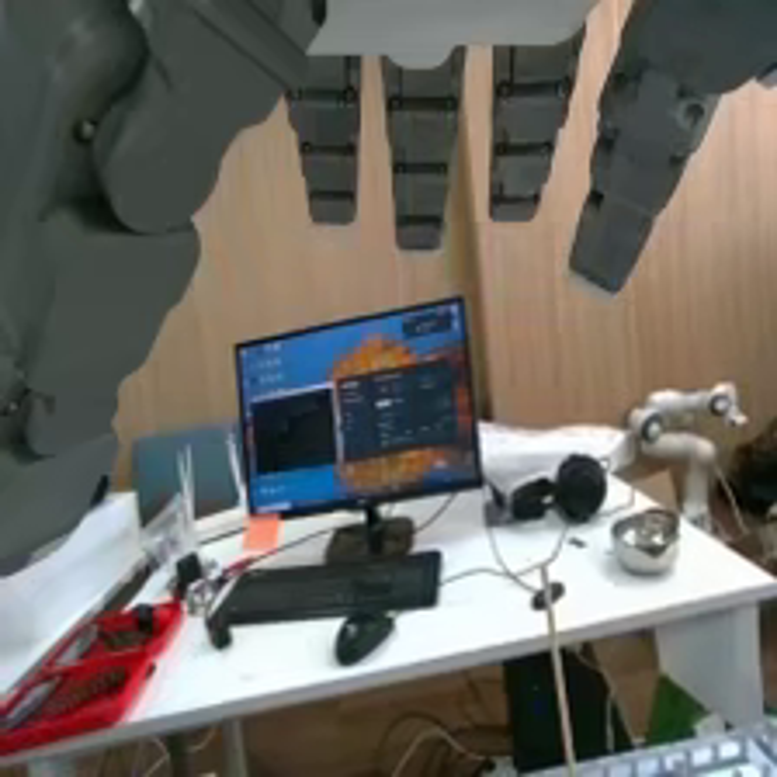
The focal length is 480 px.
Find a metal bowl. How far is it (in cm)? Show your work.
Location: (643, 542)
Endpoints: (615, 542), (678, 542)
Size in pixels = 678 - 615 = 63 px
Real size: about 10.3 cm
Depth = focal length * real size / size in pixels = 480 * 10.3 / 63 = 78.5 cm
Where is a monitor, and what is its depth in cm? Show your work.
Location: (359, 414)
Endpoints: (245, 439), (473, 417)
Size in pixels = sqrt((473 - 245)^2 + (439 - 417)^2) = 229 px
Real size: about 53.5 cm
Depth = focal length * real size / size in pixels = 480 * 53.5 / 229 = 112.1 cm
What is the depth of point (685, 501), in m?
2.562
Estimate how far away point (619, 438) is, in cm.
119.2
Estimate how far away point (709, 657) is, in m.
0.745
